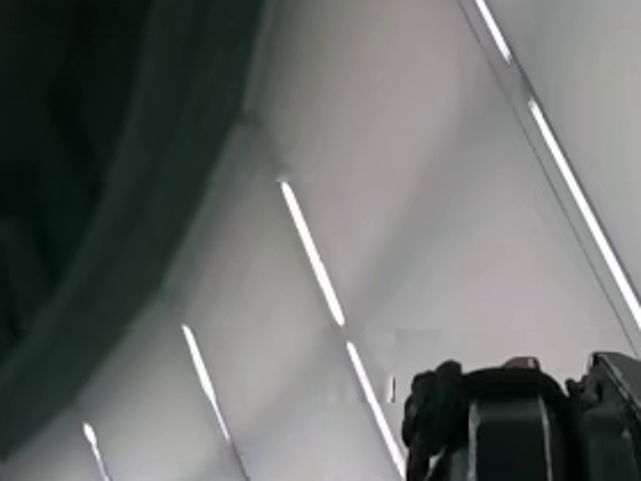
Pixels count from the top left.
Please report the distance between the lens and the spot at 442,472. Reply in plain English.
That's 7.6 centimeters.
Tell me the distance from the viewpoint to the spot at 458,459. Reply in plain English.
The camera is 7.8 centimeters from the spot at 458,459.
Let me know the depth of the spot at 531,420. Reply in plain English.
7.8 centimeters or so.
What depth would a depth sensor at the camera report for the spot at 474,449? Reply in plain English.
Somewhere near 7.5 centimeters.
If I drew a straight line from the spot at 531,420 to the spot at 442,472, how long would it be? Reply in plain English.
1.0 centimeters or so.
